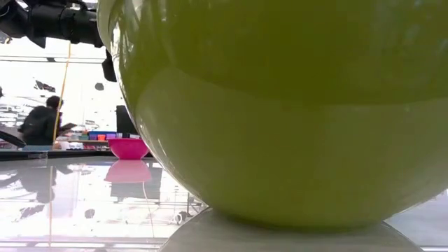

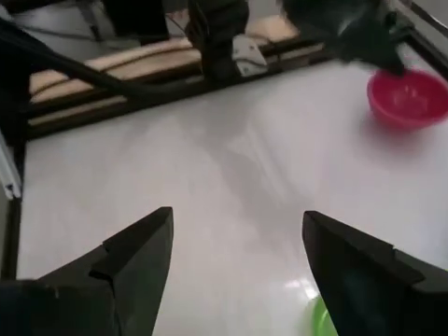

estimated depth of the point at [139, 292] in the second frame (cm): 7.1
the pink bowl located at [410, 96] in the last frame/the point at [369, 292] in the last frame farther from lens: pink bowl located at [410, 96] in the last frame
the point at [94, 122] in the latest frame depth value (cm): 57.0
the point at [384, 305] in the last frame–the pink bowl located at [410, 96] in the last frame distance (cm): 54.1
